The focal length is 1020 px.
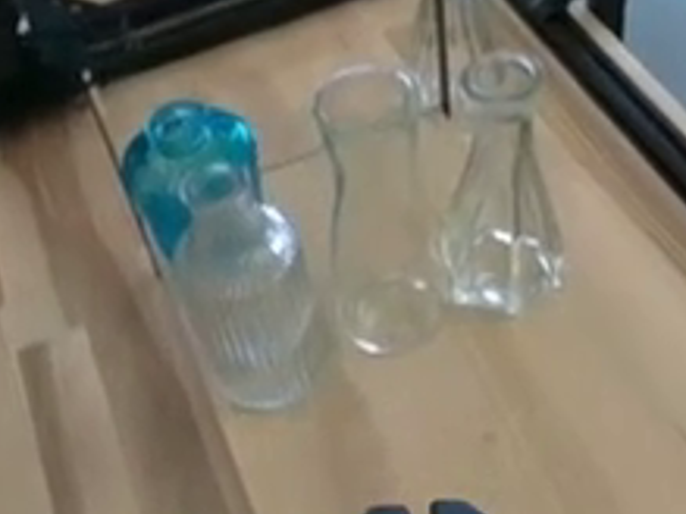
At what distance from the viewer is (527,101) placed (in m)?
0.46

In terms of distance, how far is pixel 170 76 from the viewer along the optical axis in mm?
771

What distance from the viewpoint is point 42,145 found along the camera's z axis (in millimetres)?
736

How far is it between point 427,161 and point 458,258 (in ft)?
0.31

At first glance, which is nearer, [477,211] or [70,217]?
[477,211]

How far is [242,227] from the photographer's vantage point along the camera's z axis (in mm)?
437

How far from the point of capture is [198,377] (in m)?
0.58

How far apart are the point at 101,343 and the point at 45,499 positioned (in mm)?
107

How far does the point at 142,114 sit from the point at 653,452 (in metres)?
0.45

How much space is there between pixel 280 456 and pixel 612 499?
0.16 meters

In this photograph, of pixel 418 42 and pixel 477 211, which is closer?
pixel 477 211

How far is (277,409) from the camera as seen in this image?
502 millimetres

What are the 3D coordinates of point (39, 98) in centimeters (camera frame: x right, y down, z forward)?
(-22.4, -11.5, 75.7)

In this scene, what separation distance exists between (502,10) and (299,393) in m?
0.39

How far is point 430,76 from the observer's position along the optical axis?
69.8 centimetres

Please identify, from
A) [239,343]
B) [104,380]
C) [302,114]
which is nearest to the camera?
[239,343]

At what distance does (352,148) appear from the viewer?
1.425 feet

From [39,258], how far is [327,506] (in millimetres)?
297

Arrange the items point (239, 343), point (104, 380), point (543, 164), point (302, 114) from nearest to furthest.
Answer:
1. point (239, 343)
2. point (104, 380)
3. point (543, 164)
4. point (302, 114)

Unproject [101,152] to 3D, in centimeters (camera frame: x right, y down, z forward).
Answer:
(-17.0, -7.2, 72.3)

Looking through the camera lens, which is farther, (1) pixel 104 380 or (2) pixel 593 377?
(1) pixel 104 380

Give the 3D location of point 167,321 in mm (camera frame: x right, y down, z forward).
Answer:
(-106, 39, 610)

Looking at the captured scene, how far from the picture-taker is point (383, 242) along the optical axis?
1.642 feet
